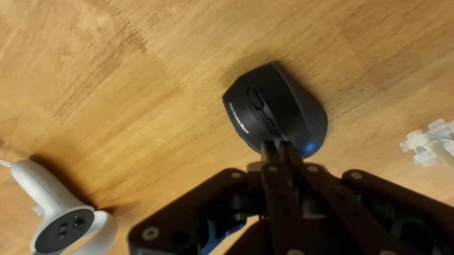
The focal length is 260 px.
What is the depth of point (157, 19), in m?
0.208
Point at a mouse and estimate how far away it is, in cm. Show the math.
Location: (273, 106)
Edges: (235, 80), (316, 152)
Size in the image = sqrt((316 - 235)^2 + (152 - 80)^2) = 108 px
Real size: about 8.9 cm
Distance = focal length * real size / size in the image = 260 * 8.9 / 108 = 21.4 cm
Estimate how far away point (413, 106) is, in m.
0.227
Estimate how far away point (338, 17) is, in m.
0.196
